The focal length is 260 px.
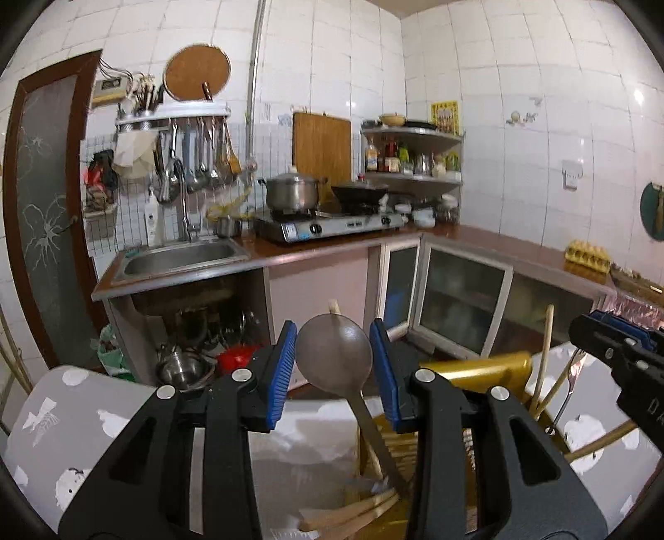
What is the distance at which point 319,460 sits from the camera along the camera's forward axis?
0.693ft

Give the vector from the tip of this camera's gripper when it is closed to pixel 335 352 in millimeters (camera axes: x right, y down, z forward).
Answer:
(2, 7, -14)

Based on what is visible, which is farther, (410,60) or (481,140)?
(410,60)

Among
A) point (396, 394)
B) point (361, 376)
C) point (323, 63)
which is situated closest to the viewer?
point (396, 394)

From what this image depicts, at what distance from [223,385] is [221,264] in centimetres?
78.6

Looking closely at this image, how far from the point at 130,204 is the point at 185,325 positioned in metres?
0.680

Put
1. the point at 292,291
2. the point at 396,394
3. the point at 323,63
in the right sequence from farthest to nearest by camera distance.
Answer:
the point at 323,63 → the point at 292,291 → the point at 396,394

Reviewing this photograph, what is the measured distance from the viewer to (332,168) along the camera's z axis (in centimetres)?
156.3

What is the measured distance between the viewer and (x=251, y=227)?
1250 mm

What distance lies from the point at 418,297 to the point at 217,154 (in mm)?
1372

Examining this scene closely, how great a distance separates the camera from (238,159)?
1235 mm

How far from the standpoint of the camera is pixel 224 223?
1.158m

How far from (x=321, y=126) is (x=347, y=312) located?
3.683 feet

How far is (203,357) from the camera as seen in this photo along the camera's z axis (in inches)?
39.86

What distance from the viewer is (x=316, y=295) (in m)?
1.107

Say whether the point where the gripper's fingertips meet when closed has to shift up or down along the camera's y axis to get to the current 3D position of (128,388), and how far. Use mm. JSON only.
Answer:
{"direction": "down", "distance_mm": 147}

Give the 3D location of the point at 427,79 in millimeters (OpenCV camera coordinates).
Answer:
(779, -1519, 1591)

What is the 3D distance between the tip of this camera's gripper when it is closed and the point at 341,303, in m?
1.104

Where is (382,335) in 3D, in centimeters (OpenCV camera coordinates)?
(2.2, 3.1, 10.7)

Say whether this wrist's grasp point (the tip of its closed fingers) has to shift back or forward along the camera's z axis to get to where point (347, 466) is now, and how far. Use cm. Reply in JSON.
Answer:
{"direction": "forward", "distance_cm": 7.3}

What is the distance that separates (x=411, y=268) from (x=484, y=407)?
1.407 metres

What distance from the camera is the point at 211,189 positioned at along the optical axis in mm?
1157

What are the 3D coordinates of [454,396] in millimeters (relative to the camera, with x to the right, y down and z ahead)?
(37, 40, 64)

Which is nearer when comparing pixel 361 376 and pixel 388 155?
pixel 361 376

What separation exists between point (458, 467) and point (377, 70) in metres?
2.220

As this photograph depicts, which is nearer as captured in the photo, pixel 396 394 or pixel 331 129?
pixel 396 394

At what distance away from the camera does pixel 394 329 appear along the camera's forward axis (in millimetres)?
1482
